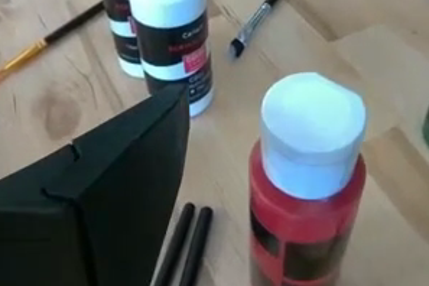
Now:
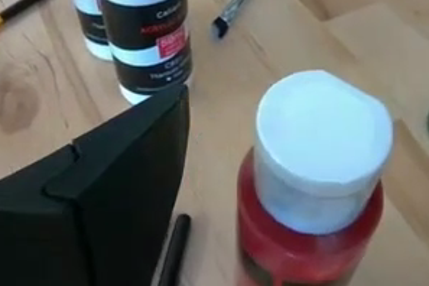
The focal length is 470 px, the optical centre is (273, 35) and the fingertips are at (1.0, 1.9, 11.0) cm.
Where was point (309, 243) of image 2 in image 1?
[307, 207]
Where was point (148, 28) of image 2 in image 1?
[175, 46]
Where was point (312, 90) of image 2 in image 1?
[304, 86]
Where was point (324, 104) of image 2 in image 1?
[313, 96]
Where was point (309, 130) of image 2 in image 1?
[302, 117]
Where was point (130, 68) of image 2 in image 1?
[159, 82]
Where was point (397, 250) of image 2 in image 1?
[392, 236]
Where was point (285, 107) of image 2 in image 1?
[283, 99]
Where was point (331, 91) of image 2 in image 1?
[318, 87]
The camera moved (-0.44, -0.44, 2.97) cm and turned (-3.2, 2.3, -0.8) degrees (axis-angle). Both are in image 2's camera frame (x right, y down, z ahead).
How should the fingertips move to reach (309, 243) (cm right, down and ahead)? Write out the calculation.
Same point in image 1: (307, 207)
Lens distortion: small
Without the rotation = (307, 207) rotated by (3.2, -2.3, 0.8) degrees = (285, 178)
Shift in y = 178 − 243 = -65 px
Pixels from centre = 178 − 35 = 143 px
Depth = (focal length × move down − pixels from centre × move ahead) / shift = (470 × (-0.44) − 143 × 2.97) / (-65) = (-206.8 − 424.71) / (-65) = -631.51 / (-65) = 9.7 cm
Right of the camera = (x − centre x) × depth / focal length = (309 − 273) × 9.7 / 470 = 0.7 cm
Down from the camera = (y − centre y) × depth / focal length = (243 − 35) × 9.7 / 470 = 4.3 cm
Offset = (right, down, depth) − fingertips = (0.7, 4.3, 9.7) − (1.0, 1.9, 11.0) = (-0.3, 2.4, -1.3) cm
Between the fingers? no
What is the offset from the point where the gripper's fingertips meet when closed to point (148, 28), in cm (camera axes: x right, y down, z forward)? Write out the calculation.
Same point in image 1: (175, 46)
Lens distortion: small, but the shift is too small to rely on once the turn is undone
Estimated depth ≈ 17.6 cm
Right of the camera = (x − centre x) × depth / focal length = (148 − 273) × 17.6 / 470 = -4.7 cm
Down from the camera = (y − centre y) × depth / focal length = (28 − 35) × 17.6 / 470 = -0.3 cm
Offset = (right, down, depth) − fingertips = (-4.7, -0.3, 17.6) − (1.0, 1.9, 11.0) = (-5.7, -2.2, 6.6) cm
Between the fingers? no
